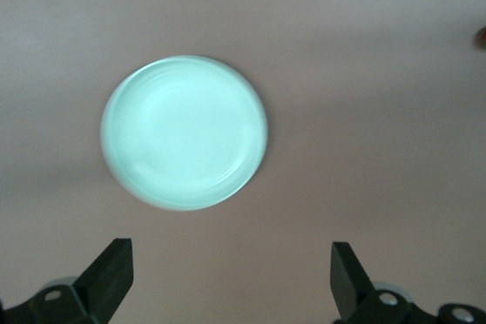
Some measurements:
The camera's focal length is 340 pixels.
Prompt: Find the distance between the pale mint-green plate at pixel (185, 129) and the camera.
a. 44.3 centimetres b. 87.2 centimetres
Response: a.

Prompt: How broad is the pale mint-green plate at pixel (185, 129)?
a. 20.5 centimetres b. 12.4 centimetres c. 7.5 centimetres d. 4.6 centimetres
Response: a.

